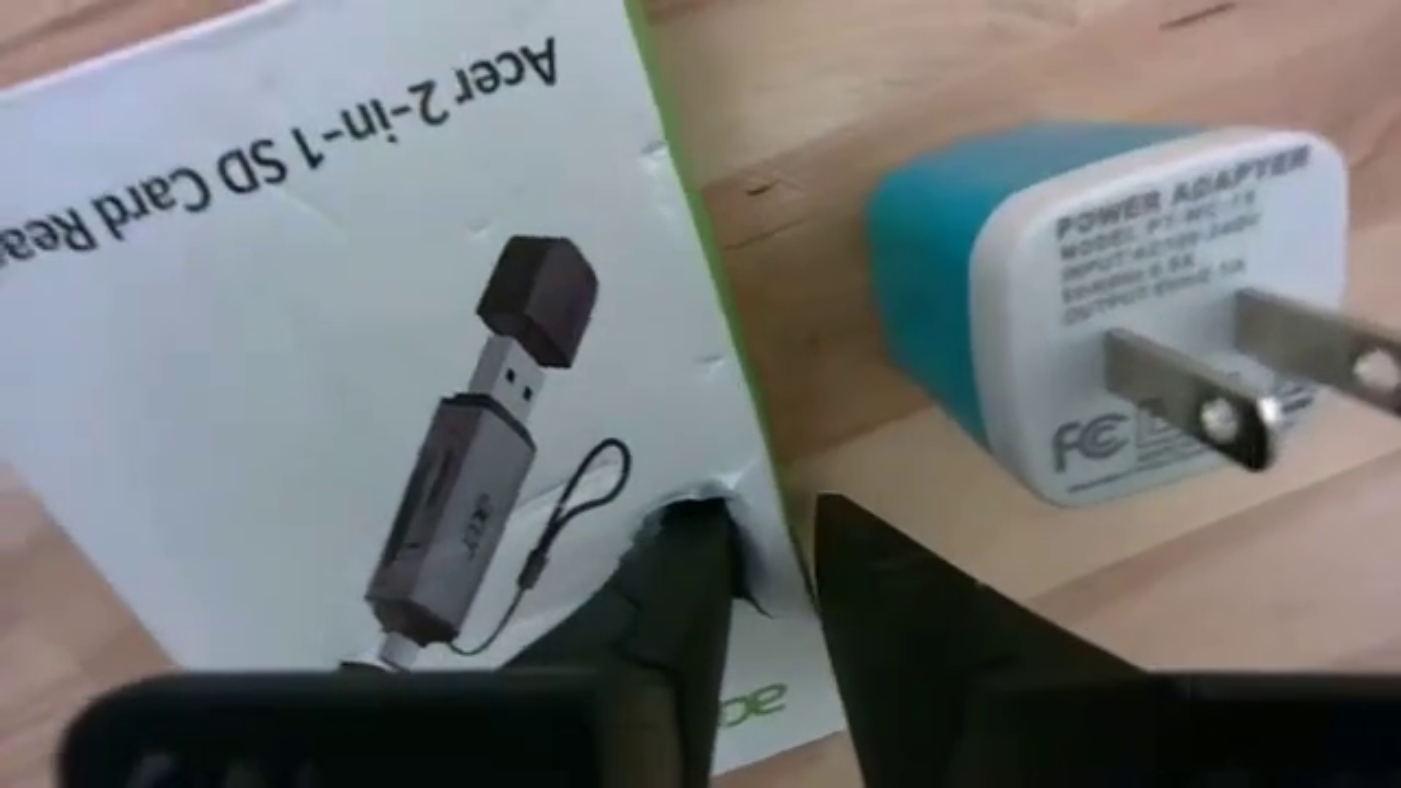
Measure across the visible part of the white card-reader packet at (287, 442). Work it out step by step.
Actual size: about 9.3 cm
Endpoints: (49, 509), (726, 321)
Size in pixels = sqrt((726 - 49)^2 + (509 - 321)^2) = 703 px
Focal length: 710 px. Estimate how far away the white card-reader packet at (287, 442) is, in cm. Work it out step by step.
Distance from the camera = focal length * actual size / size in pixels = 710 * 9.3 / 703 = 9.4 cm
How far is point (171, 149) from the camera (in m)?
0.080
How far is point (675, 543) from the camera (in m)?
0.086
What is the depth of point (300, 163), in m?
0.081
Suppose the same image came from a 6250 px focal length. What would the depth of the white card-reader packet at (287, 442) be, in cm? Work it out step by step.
Distance from the camera = focal length * actual size / size in pixels = 6250 * 9.3 / 703 = 82.7 cm
